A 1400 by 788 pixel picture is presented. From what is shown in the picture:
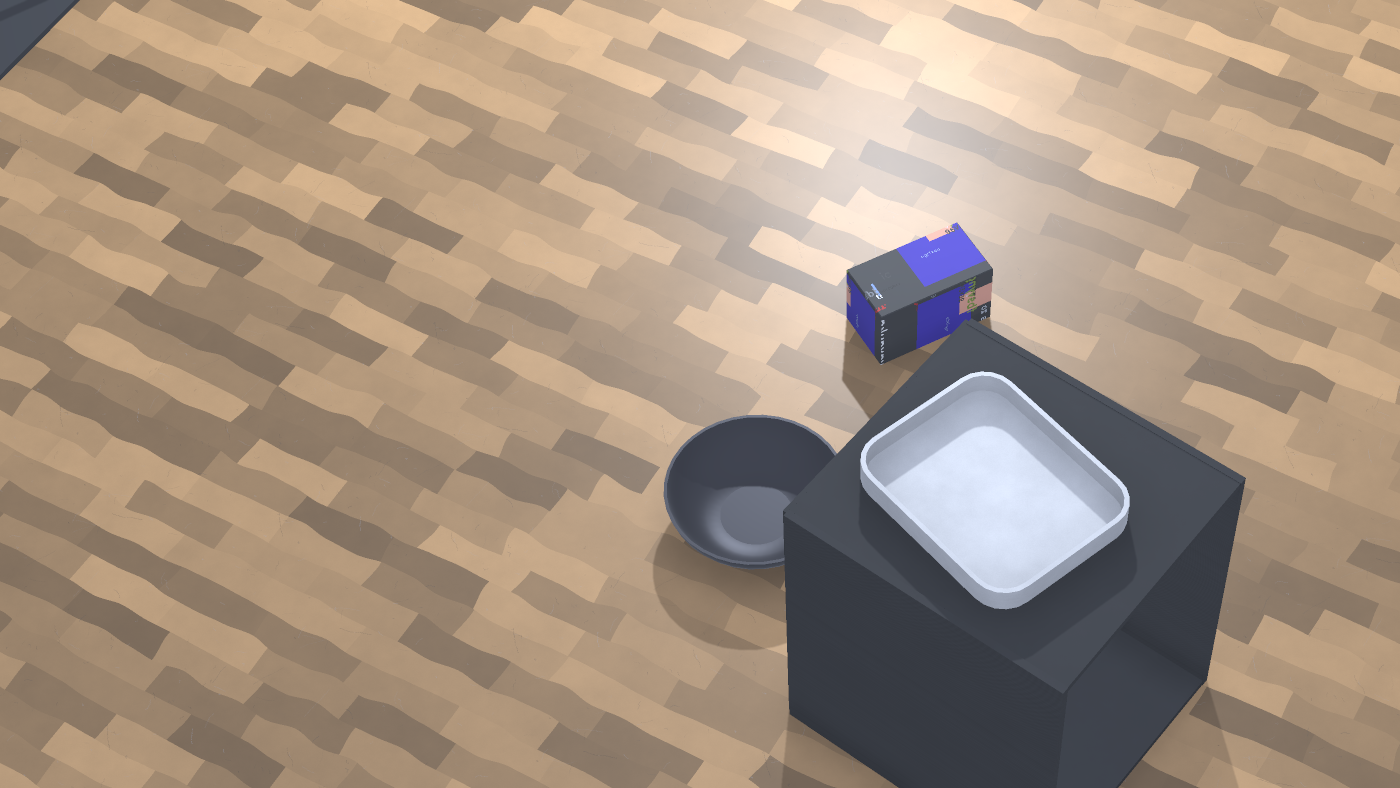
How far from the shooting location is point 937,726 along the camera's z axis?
7.615 ft

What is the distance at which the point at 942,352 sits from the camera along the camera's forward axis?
2349mm

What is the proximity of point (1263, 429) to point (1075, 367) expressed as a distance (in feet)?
0.62

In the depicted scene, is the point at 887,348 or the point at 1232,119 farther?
the point at 1232,119

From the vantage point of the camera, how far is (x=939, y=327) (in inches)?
107.59

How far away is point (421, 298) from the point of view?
2807 millimetres

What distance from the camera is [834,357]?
2740 millimetres

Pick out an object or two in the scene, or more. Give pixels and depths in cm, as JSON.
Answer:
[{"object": "box", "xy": [918, 293], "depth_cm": 268.9}]

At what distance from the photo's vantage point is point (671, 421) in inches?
106.33

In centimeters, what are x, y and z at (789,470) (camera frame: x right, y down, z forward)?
(8.4, 7.2, 264.8)

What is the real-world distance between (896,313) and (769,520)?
0.777 feet

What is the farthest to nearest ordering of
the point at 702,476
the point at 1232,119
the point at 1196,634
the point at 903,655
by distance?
1. the point at 1232,119
2. the point at 702,476
3. the point at 1196,634
4. the point at 903,655

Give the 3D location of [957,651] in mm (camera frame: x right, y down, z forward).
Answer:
(202, 202, 2211)

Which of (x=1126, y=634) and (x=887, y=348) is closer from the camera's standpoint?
(x=1126, y=634)

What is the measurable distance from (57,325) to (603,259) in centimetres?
54.7

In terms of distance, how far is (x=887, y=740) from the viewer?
2.40 metres

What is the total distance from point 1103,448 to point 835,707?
0.34 meters

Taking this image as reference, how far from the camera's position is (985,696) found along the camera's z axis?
2.23 meters
